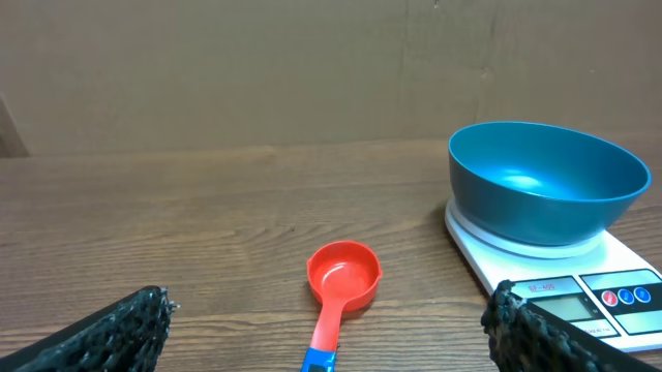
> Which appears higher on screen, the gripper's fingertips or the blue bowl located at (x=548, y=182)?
the blue bowl located at (x=548, y=182)
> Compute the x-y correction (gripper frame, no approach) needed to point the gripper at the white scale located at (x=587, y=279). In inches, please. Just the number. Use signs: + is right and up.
8.7, -5.0
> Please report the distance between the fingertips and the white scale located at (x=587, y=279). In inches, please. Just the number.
11.7
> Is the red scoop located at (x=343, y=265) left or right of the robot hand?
right
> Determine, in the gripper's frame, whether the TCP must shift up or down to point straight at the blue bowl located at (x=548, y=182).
down
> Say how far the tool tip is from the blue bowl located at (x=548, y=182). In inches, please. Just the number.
15.0
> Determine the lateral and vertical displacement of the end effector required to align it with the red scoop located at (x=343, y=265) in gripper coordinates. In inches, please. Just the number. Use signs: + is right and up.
0.4, -5.3
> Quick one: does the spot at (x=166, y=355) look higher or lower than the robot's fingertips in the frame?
lower
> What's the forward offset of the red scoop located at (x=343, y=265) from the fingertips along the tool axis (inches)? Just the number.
7.3
